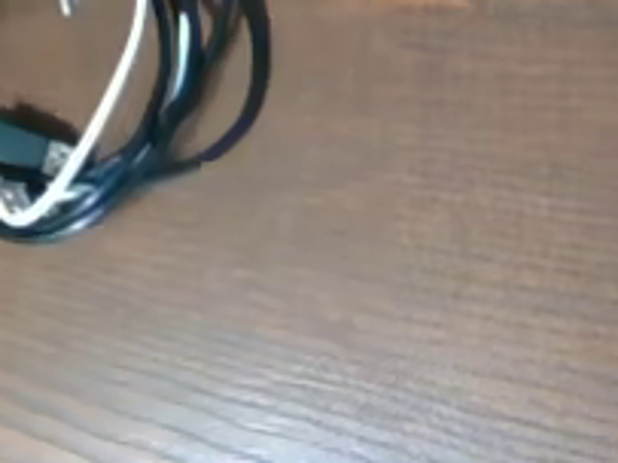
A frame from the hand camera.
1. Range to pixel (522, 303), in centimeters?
~29.8 cm
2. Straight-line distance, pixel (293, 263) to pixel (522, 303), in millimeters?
~69 mm
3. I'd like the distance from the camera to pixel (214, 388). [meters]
~0.320 m
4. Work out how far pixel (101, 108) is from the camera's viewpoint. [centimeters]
~33.3 cm
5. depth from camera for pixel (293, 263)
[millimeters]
~317 mm
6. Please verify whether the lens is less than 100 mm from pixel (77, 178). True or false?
False
